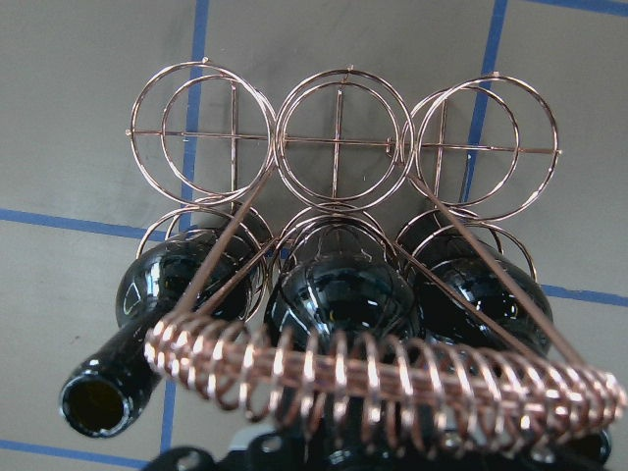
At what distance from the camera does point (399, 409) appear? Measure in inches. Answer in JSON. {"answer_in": 4}
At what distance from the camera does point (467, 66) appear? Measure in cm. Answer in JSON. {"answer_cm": 37}
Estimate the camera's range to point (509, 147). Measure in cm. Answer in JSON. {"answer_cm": 39}
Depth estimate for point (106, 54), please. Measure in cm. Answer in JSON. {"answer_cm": 38}
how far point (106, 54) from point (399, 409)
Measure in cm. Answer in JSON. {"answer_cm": 39}
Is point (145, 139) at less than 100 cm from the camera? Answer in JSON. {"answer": true}
